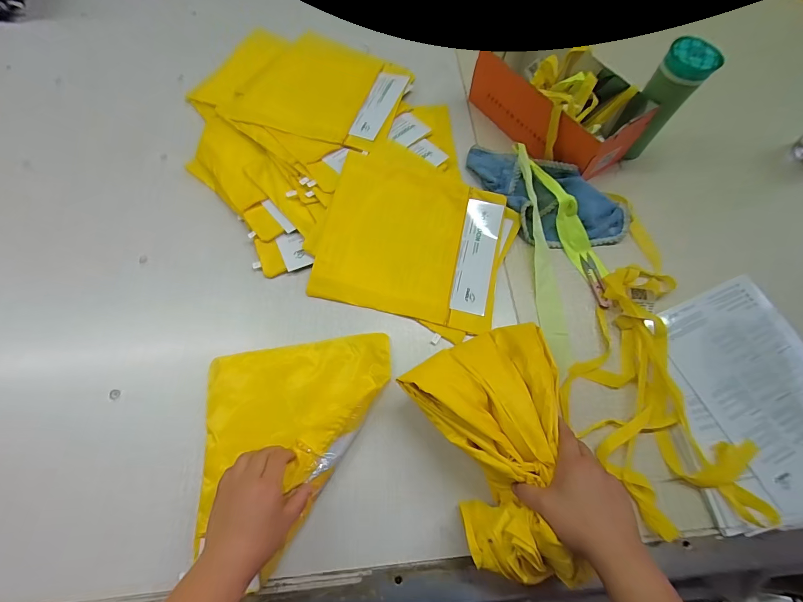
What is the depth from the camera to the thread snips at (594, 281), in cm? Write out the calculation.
Edge pixels: (587, 256), (610, 307)
Physical size parallel to the image plane ≈ 9.4 cm
Size in the image = √((610 − 587)² + (307 − 256)²) = 56 px
Focal length ≈ 350 px
Distance from the camera = focal length × physical size ÷ size in the image = 350 × 9.4 ÷ 56 = 58.8 cm
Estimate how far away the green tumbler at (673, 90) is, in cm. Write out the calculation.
Edge pixels: (720, 51), (623, 157)
Physical size parallel to the image plane ≈ 25.6 cm
Size in the image = √((720 − 623)² + (157 − 51)²) = 144 px
Distance from the camera = focal length × physical size ÷ size in the image = 350 × 25.6 ÷ 144 = 62.2 cm
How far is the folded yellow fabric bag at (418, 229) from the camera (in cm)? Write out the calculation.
Edge pixels: (326, 211), (499, 266)
Physical size parallel to the image plane ≈ 29.8 cm
Size in the image = √((499 − 326)² + (266 − 211)²) = 182 px
Distance from the camera = focal length × physical size ÷ size in the image = 350 × 29.8 ÷ 182 = 57.3 cm
